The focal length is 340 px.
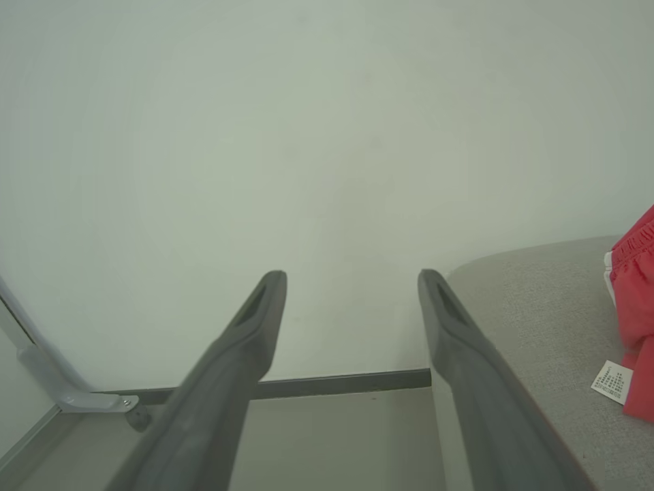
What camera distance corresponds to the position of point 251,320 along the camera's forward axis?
3.49 inches

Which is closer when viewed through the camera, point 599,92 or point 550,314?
point 550,314

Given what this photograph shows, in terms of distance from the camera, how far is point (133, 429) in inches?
31.20

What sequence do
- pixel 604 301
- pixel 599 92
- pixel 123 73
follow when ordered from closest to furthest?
pixel 604 301
pixel 599 92
pixel 123 73

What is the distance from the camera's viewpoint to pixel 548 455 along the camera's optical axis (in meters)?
0.05

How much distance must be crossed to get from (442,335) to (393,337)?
60.3cm

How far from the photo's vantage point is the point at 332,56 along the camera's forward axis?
46.3 cm

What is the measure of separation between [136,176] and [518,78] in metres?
0.61

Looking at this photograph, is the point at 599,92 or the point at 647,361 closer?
the point at 647,361

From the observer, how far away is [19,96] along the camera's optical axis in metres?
0.57

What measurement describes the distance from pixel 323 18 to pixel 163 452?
51.0 cm

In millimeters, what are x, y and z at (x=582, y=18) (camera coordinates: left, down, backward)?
(-316, -285, -382)

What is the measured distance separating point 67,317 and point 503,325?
2.944 ft

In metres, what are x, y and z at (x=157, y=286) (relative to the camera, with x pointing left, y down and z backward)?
(0.338, 0.083, -0.696)

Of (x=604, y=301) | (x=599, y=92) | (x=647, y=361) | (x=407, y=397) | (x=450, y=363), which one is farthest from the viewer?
(x=407, y=397)

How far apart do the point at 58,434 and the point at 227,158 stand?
822mm

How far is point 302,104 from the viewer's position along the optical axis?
498 mm

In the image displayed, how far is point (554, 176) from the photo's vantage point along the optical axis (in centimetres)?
46.6

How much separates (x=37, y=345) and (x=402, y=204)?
0.91m

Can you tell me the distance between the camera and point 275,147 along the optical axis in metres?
0.53

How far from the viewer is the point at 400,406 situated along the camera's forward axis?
0.67 meters

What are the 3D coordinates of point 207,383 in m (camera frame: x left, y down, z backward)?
(0.025, 0.029, -0.070)
